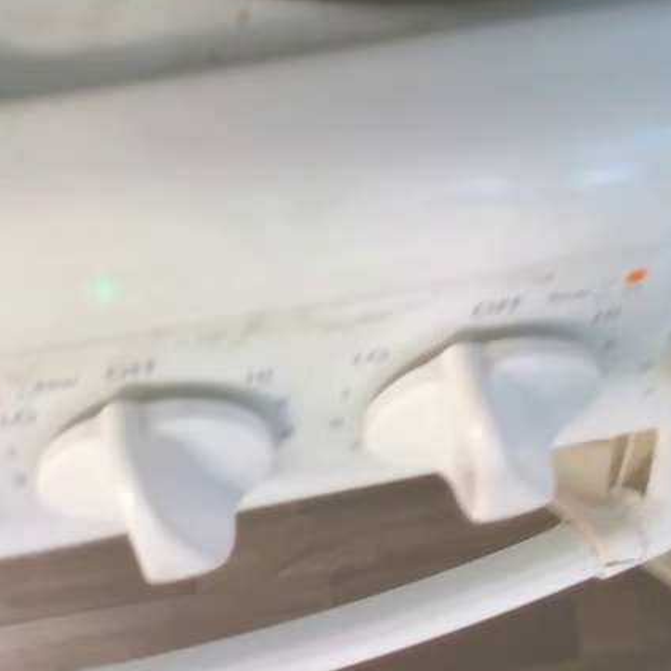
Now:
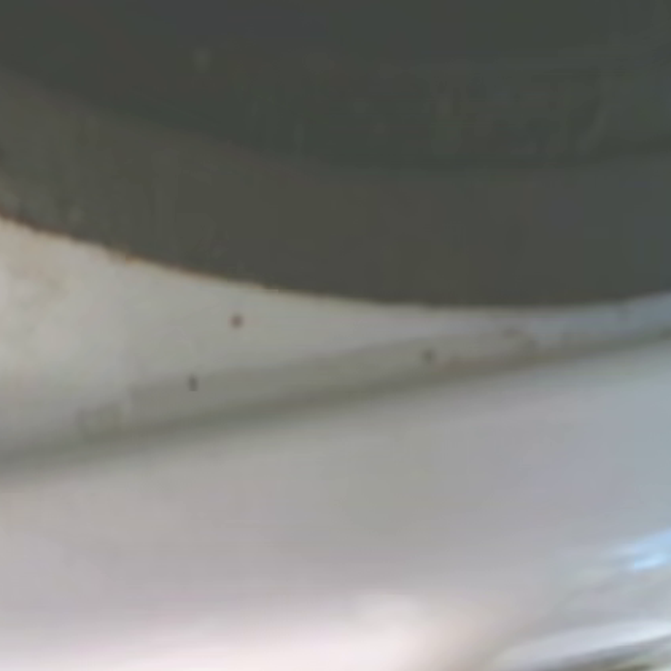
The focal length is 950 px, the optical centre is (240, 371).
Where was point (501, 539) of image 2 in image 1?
[410, 136]
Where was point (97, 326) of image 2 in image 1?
[152, 19]
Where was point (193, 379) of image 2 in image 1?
[213, 53]
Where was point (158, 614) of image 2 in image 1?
[188, 170]
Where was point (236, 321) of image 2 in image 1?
[243, 17]
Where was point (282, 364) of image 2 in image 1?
[273, 46]
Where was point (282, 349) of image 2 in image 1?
[273, 36]
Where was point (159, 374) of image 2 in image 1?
[192, 51]
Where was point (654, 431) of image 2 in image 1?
[513, 71]
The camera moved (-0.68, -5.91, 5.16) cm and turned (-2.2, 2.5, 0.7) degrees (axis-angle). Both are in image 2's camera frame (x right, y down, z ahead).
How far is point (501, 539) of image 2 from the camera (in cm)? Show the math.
Same point in image 1: (410, 136)
Lens distortion: small
Corrected for the turn = (410, 136) rotated by (2.2, -2.5, -0.7) degrees = (366, 97)
Parallax in y = 97 - 539 = -442 px
Pixels from centre = 97 - 371 = -274 px
Depth = (focal length × move down - pixels from centre × move ahead) / parallax = (950 × (-5.91) - (-274) × 5.16) / (-442) = (-5614.5 - (-1413.84)) / (-442) = -4200.66 / (-442) = 9.5 cm
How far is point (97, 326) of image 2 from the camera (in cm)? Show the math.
Same point in image 1: (152, 19)
Lens distortion: small
Corrected for the turn = (152, 19) rotated by (2.2, -2.5, -0.7) degrees = (104, -24)
Parallax in y = -24 - 326 = -350 px
Pixels from centre = -24 - 371 = -395 px
Depth = (focal length × move down - pixels from centre × move ahead) / parallax = (950 × (-5.91) - (-395) × 5.16) / (-350) = (-5614.5 - (-2038.2)) / (-350) = -3576.3 / (-350) = 10.2 cm
